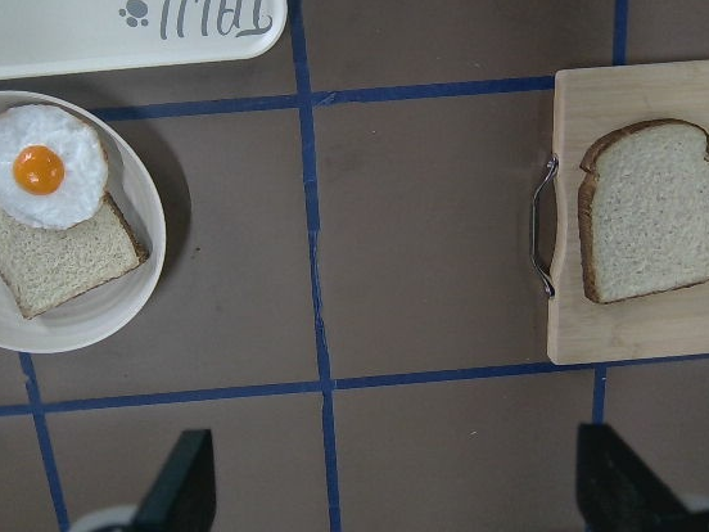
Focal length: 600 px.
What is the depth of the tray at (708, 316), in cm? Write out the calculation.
Physical size ≈ 23.8 cm
Edges: (651, 64), (651, 356)
Size in the image = 356 - 64 = 292 px
Distance = focal length × physical size / size in the image = 600 × 23.8 / 292 = 48.9 cm
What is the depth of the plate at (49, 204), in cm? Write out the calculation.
Physical size ≈ 19.7 cm
Edges: (49, 97), (49, 351)
Size in the image = 351 - 97 = 254 px
Distance = focal length × physical size / size in the image = 600 × 19.7 / 254 = 46.5 cm
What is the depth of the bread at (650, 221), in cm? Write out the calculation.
Physical size ≈ 13.5 cm
Edges: (643, 122), (656, 292)
Size in the image = √((656 - 643)² + (292 - 122)²) = 170 px
Distance = focal length × physical size / size in the image = 600 × 13.5 / 170 = 47.6 cm
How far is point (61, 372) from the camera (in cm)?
49.9
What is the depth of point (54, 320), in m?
0.48
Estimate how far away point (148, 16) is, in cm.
42.5
